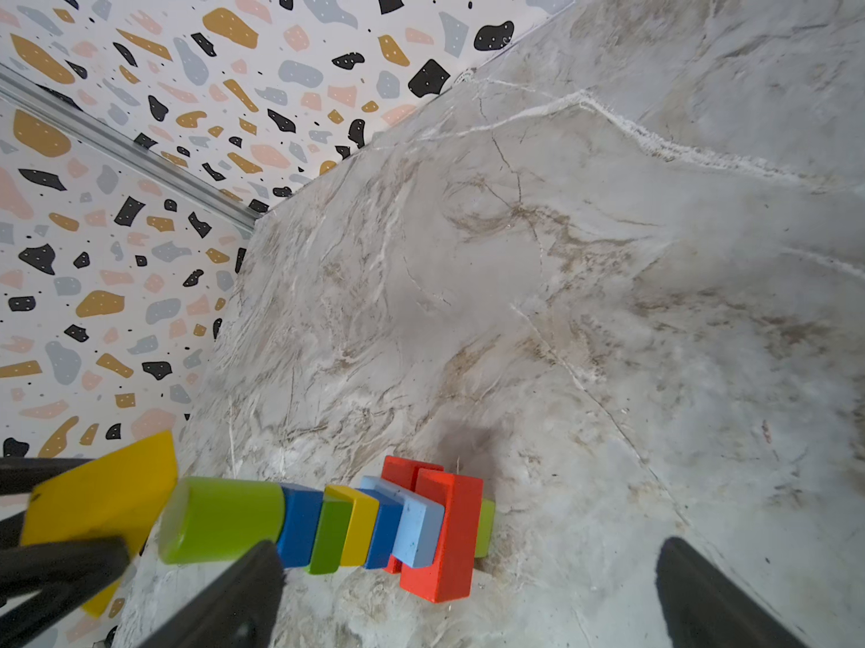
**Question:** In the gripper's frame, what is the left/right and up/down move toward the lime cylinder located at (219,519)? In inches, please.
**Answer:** left 3.8, down 1.5

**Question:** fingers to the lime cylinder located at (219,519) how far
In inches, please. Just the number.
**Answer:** 4.4

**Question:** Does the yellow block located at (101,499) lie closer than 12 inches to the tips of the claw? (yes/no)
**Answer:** yes

